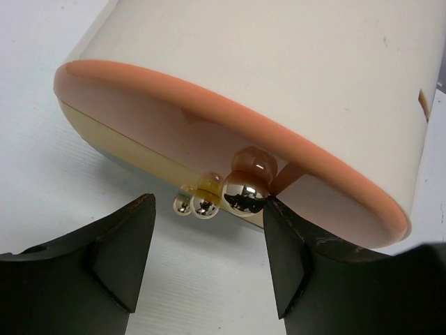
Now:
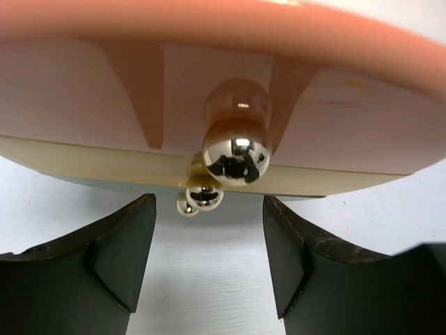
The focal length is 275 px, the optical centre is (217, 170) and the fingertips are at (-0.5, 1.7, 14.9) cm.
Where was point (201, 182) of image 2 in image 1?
[205, 196]
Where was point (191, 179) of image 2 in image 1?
[199, 190]
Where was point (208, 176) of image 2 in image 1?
[211, 194]
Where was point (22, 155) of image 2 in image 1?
[82, 124]
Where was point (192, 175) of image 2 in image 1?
[200, 188]
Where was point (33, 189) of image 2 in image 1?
[58, 141]
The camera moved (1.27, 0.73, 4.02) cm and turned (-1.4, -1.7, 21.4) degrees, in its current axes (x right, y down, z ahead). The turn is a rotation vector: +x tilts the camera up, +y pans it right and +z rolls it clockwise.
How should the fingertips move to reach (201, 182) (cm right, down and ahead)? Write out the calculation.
In image 1: (205, 196)
Lens distortion: small
With the camera's turn undone = (205, 196) rotated by (1.4, 1.7, -21.4) degrees = (222, 190)
Shift in x = 222 - 201 = 21 px
Pixels from centre = 222 - 217 = 5 px
Depth = (focal length × move right - pixels from centre × move ahead) / shift = (275 × 1.27 - 5 × 4.02) / 21 = (349.25 - 20.1) / 21 = 329.15 / 21 = 15.7 cm
Right of the camera = (x - centre x) × depth / focal length = (201 - 217) × 15.7 / 275 = -0.9 cm
Down from the camera = (y - centre y) × depth / focal length = (182 - 170) × 15.7 / 275 = 0.7 cm
Offset = (right, down, depth) - fingertips = (-0.9, 0.7, 15.7) - (-0.5, 1.7, 14.9) = (-0.4, -1.0, 0.8) cm
Between the fingers? maybe
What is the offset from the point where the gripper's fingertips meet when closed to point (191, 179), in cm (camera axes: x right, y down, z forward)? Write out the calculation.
In image 1: (199, 190)
Lens distortion: small
With the camera's turn undone = (199, 190) rotated by (1.4, 1.7, -21.4) degrees = (214, 187)
Shift in x = 214 - 191 = 23 px
Pixels from centre = 214 - 217 = -3 px
Depth = (focal length × move right - pixels from centre × move ahead) / shift = (275 × 1.27 - (-3) × 4.02) / 23 = (349.25 - (-12.06)) / 23 = 361.31 / 23 = 15.7 cm
Right of the camera = (x - centre x) × depth / focal length = (191 - 217) × 15.7 / 275 = -1.5 cm
Down from the camera = (y - centre y) × depth / focal length = (179 - 170) × 15.7 / 275 = 0.5 cm
Offset = (right, down, depth) - fingertips = (-1.5, 0.5, 15.7) - (-0.5, 1.7, 14.9) = (-1.0, -1.2, 0.8) cm
Between the fingers? maybe
